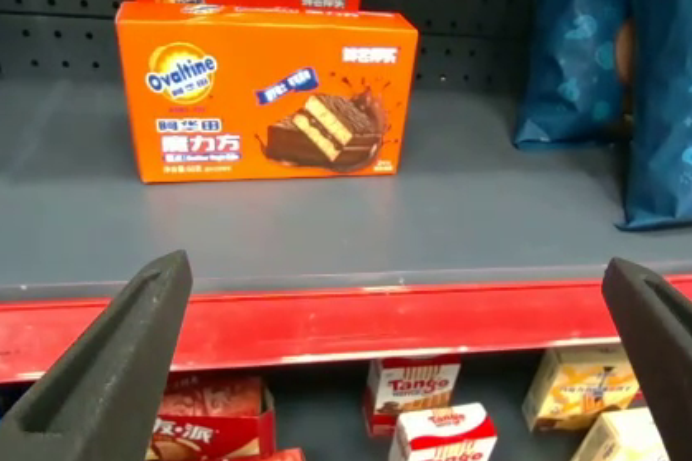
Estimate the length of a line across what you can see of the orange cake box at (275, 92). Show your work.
Physical span ≈ 17.2 cm
Opposite edges: (126, 92), (408, 92)
Span in the image = 408 - 126 = 282 px
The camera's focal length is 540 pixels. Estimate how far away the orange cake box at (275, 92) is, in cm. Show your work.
Depth = focal length · physical span / span in the image = 540 · 17.2 / 282 = 32.9 cm
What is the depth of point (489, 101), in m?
0.526
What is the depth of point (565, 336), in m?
0.341
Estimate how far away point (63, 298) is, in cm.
26.5
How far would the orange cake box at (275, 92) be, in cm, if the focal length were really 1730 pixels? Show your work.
Depth = focal length · physical span / span in the image = 1730 · 17.2 / 282 = 105.5 cm
